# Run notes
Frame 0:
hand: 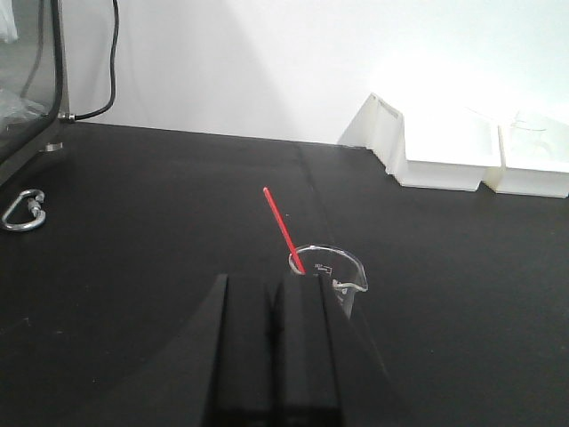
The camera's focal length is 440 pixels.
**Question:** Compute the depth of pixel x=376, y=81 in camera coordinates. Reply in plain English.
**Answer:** Somewhere near 84.8 centimeters.

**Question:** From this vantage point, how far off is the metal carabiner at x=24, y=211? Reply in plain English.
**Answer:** It's 49.5 centimeters away.

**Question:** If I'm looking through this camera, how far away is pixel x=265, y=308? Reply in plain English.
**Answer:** Close to 9.7 centimeters.

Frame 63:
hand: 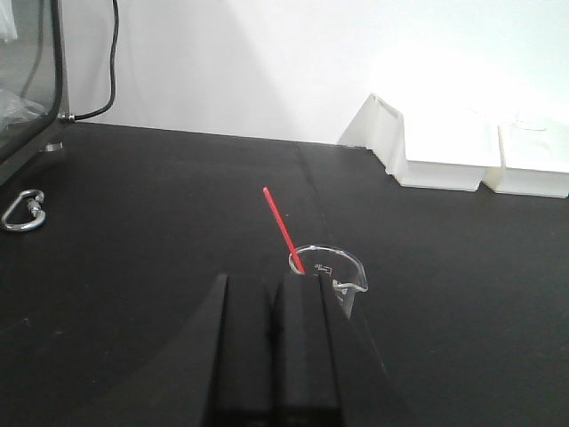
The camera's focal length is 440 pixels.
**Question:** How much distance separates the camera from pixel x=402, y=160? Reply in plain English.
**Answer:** Roughly 70.5 centimeters.

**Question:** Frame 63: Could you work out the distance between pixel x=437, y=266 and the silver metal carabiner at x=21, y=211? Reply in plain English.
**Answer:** approx 47.0 centimeters

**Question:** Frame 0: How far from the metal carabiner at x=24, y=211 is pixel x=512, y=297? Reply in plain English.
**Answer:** About 53.3 centimeters, straight-line.

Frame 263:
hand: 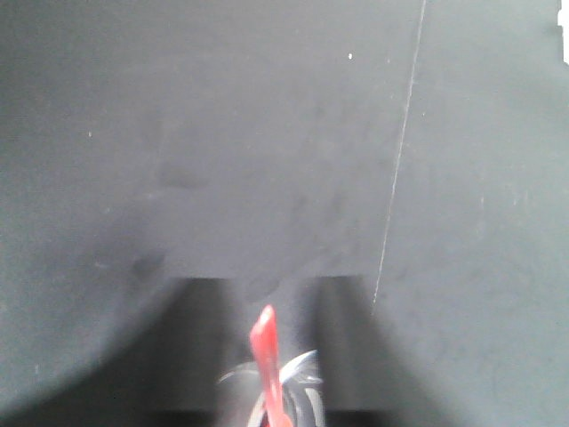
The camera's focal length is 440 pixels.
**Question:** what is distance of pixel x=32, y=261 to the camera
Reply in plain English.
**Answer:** Estimated at 18.0 centimeters.

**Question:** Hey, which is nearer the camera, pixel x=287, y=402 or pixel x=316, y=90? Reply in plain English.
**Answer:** Pixel x=287, y=402 is nearer the lens.

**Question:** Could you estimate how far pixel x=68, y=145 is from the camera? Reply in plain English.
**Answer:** Estimated at 20.1 centimeters.

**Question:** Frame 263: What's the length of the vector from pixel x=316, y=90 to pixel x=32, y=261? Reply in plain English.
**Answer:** 18.0 centimeters

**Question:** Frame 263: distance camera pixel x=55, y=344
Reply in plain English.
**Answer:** Roughly 17.3 centimeters.

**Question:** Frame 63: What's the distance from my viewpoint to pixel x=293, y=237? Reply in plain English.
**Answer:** Somewhere near 51.7 centimeters.

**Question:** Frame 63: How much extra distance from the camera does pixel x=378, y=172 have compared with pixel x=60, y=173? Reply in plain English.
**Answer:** Pixel x=378, y=172 is farther by 15.8 centimeters.

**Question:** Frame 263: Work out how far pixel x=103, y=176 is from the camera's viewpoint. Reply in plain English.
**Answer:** About 20.2 centimeters from the camera.

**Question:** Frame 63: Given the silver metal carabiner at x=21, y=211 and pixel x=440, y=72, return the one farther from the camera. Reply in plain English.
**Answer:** I'd go with pixel x=440, y=72.

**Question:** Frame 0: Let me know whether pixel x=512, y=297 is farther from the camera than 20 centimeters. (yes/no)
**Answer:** Yes

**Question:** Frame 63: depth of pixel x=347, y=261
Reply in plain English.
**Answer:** Roughly 35.3 centimeters from the viewpoint.

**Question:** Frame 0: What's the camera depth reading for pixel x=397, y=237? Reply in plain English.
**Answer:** It's roughly 54.9 centimeters from the lens.

